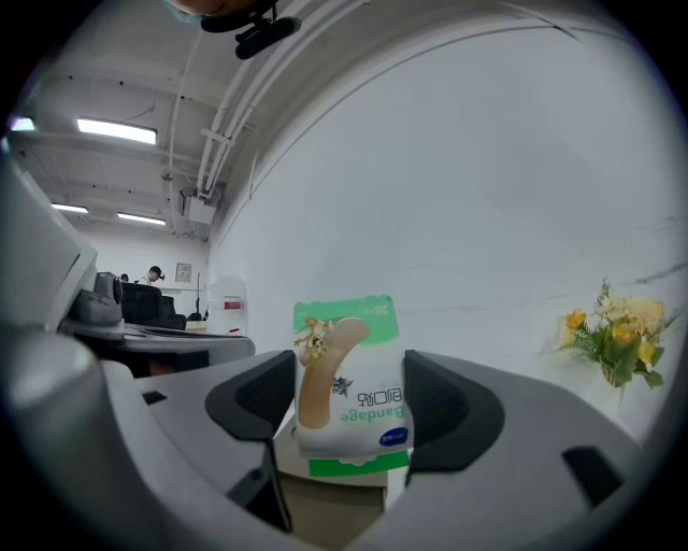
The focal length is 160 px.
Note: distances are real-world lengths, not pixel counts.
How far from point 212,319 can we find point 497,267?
5.201 ft

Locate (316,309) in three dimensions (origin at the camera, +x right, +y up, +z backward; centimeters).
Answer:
(-2.0, -2.3, -10.3)

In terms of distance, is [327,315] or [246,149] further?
[246,149]

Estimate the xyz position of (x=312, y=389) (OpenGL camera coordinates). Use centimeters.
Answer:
(-2.0, -6.8, -8.4)

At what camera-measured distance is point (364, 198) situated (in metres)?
0.49

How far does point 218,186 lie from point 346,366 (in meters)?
4.16

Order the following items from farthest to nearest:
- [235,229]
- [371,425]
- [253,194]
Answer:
[235,229] → [253,194] → [371,425]

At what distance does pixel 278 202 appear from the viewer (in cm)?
92.0

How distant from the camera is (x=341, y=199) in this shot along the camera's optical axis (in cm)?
56.1

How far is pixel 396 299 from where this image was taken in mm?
399

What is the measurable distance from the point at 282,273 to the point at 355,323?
77.1 cm

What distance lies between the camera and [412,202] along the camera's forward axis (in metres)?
0.39

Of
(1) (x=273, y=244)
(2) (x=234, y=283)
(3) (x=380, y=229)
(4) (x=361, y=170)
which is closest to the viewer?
(3) (x=380, y=229)

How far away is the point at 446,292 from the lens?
32.3 centimetres

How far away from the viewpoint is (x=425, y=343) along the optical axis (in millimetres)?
339

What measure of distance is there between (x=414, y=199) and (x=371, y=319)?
1.302ft

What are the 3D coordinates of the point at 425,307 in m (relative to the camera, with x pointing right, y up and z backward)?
(0.180, -0.075, -0.351)

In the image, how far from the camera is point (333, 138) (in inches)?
25.12

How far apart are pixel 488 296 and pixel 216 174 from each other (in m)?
2.91

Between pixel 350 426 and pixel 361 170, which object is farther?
pixel 361 170

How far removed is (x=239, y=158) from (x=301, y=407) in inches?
140.83

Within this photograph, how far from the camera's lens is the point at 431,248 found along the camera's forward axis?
35.2 cm

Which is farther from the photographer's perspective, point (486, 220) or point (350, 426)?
point (486, 220)
